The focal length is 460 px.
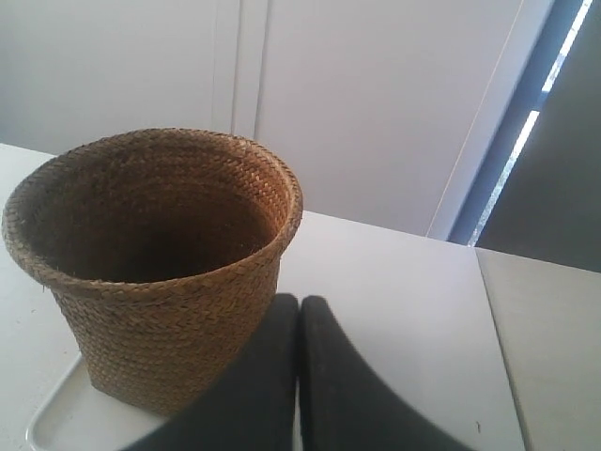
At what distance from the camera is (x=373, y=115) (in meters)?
1.153

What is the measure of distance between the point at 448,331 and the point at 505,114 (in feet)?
2.169

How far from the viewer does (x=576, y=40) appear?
0.935 meters

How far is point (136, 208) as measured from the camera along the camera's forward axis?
55.3 cm

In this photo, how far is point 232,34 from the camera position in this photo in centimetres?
108.9

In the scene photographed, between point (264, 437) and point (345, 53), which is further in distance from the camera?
point (345, 53)

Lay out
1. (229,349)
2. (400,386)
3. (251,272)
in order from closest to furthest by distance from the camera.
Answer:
(251,272), (229,349), (400,386)

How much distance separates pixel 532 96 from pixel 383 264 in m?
0.623

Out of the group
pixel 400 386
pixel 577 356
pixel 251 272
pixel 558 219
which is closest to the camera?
pixel 251 272

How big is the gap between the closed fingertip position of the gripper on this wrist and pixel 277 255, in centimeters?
26.0

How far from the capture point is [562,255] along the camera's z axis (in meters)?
1.058

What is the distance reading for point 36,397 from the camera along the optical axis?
19.86 inches

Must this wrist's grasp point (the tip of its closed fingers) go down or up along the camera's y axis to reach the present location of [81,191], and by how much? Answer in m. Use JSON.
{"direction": "up", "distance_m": 0.048}

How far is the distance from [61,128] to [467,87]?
1069mm

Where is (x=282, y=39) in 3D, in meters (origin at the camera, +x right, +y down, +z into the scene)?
(-0.039, -0.387, 1.080)

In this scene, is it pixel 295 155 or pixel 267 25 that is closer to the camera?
pixel 267 25

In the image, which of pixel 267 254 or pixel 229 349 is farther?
pixel 229 349

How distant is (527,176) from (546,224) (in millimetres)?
117

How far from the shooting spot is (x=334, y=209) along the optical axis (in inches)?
52.25

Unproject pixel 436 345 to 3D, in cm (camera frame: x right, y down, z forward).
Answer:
(19.2, 19.4, 65.1)

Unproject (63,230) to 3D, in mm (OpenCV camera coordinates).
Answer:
(-235, 24, 466)

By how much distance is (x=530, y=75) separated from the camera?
1066 mm

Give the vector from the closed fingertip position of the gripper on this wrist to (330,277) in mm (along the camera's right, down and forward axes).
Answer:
(50, 81, 613)

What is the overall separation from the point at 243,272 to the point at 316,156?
0.904 metres

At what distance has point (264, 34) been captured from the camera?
107.9 centimetres

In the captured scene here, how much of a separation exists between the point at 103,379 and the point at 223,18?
0.856 m

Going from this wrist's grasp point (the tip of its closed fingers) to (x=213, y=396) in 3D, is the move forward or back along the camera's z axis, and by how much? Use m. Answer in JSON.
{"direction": "back", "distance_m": 0.048}
